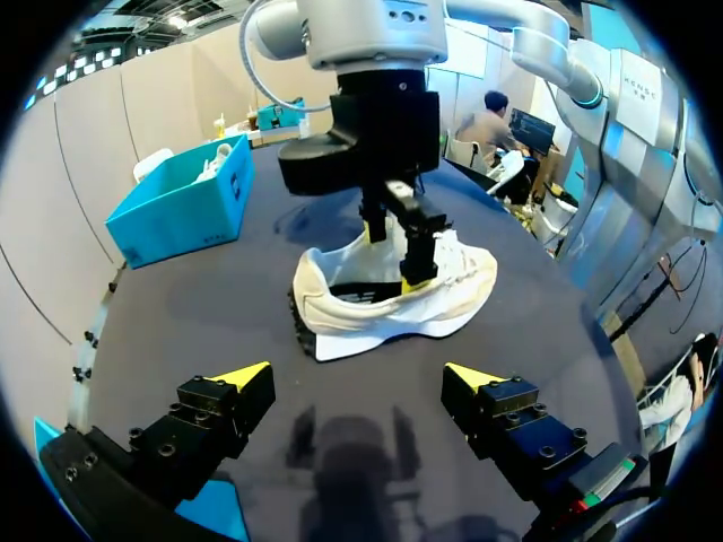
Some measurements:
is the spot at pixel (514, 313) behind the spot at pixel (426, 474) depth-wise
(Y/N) Y
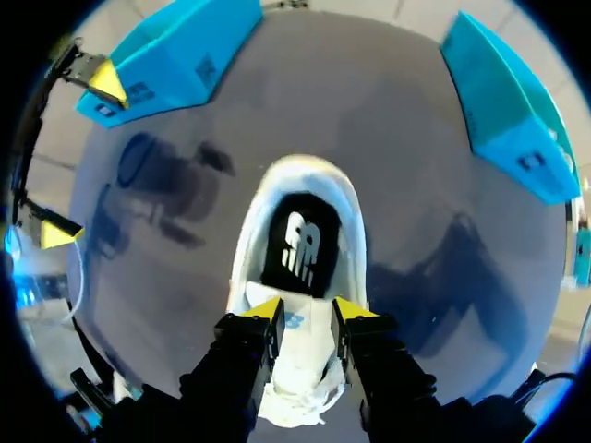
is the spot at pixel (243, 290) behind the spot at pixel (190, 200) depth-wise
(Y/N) N
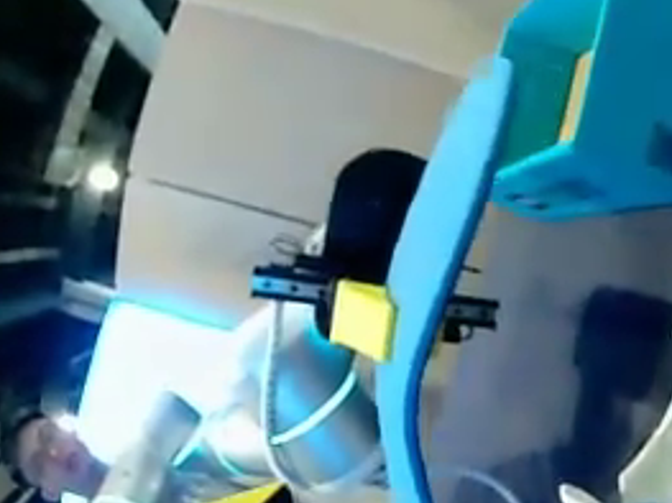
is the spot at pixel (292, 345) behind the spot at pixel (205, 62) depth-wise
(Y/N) N
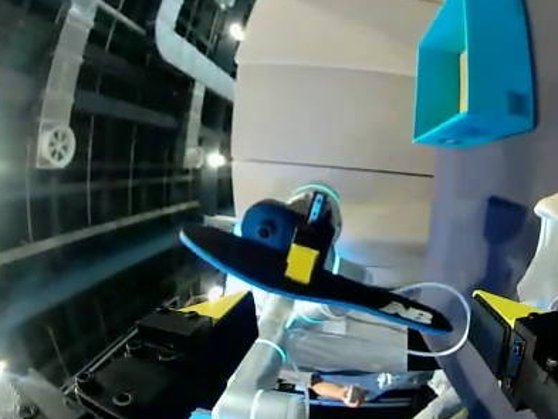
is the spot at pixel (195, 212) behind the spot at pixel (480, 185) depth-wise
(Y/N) Y
